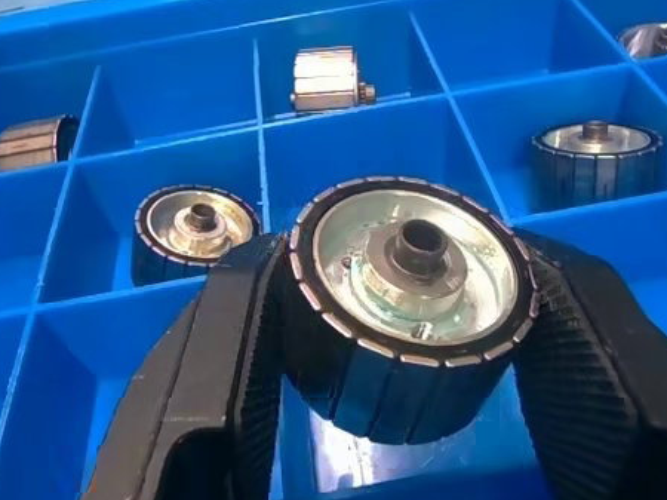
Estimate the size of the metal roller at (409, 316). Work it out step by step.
Physical size ≈ 4.1 cm
Endpoints: (400, 442), (420, 182)
Apparent size = √((420 - 400)² + (442 - 182)²) = 261 px
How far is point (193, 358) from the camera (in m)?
0.067
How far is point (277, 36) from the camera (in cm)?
19.1
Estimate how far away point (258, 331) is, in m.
0.072
